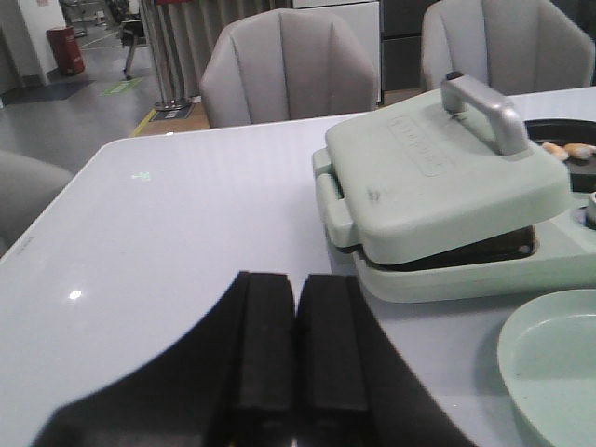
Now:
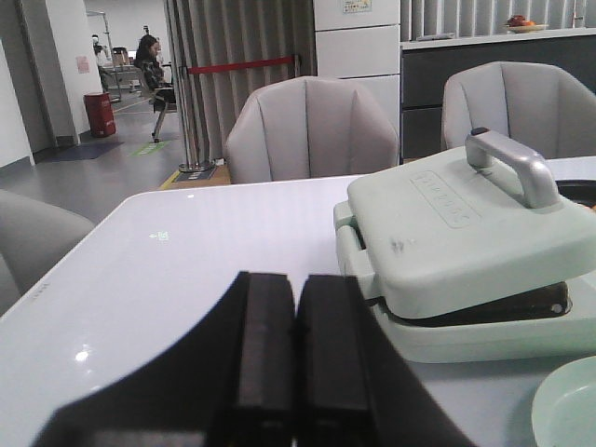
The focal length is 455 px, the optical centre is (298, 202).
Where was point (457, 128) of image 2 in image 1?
[436, 62]
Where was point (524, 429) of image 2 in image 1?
[490, 359]
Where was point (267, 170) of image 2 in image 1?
[245, 110]
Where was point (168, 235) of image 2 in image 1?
[148, 184]
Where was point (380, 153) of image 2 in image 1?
[359, 89]
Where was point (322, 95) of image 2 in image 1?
[298, 29]
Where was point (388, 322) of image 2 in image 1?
[366, 269]
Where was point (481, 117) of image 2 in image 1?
[461, 49]
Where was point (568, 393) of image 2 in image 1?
[531, 325]
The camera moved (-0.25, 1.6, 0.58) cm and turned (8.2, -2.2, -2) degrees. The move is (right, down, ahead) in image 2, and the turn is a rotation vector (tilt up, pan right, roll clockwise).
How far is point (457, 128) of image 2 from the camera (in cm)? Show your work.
In image 1: (436, 62)
Lens distortion: small
With the camera's turn undone = (436, 62) rotated by (-8.2, 2.2, 2) degrees = (454, 134)
Shift in y = 134 − 128 = 6 px, too small to triangulate
Estimated depth ≈ 125.8 cm
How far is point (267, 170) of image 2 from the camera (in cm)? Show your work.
In image 1: (245, 110)
Lens distortion: small
With the camera's turn undone = (245, 110) rotated by (-8.2, 2.2, 2) degrees = (266, 175)
Shift in y = 175 − 170 = 5 px, too small to triangulate
Estimated depth ≈ 134.6 cm
